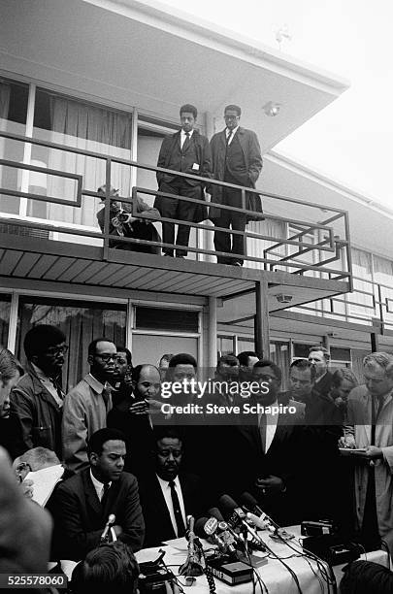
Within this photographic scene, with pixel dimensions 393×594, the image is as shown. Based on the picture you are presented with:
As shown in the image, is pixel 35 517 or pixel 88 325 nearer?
pixel 35 517

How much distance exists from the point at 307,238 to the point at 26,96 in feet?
26.0

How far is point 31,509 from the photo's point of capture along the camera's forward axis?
1.16m

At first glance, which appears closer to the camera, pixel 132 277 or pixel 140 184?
pixel 132 277

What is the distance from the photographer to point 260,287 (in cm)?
620

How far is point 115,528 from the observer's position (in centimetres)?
296

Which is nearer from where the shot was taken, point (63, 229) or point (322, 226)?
point (63, 229)

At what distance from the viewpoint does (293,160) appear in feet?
32.9

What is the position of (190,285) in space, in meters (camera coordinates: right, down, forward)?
(-0.08, -0.15, 6.51)

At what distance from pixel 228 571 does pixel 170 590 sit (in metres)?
0.39

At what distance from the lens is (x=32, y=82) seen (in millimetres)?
6723

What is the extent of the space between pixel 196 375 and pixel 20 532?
3.14 metres

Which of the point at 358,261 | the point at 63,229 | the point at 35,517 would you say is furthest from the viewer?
the point at 358,261

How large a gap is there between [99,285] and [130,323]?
72 cm

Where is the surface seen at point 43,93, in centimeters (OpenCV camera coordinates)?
(-221, -293, 683)

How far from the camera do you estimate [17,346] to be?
5.93 m

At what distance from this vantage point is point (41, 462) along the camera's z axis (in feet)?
9.45

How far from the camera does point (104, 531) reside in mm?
2783

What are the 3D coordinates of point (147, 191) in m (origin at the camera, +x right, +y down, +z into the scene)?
(-0.57, -1.22, 5.50)

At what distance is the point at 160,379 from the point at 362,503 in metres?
1.92

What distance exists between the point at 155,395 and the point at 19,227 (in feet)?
11.3

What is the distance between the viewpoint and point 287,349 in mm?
10555

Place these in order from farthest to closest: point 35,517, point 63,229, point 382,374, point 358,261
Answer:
point 358,261 → point 63,229 → point 382,374 → point 35,517
